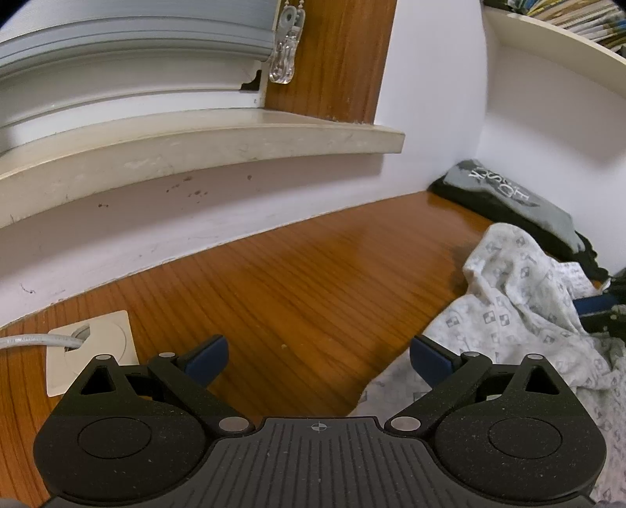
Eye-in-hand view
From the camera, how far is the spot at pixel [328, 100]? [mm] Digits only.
261
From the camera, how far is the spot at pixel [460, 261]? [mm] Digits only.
318
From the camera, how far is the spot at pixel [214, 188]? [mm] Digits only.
225
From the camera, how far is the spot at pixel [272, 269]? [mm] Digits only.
242
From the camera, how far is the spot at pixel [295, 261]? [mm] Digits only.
257
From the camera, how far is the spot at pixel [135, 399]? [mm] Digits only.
62
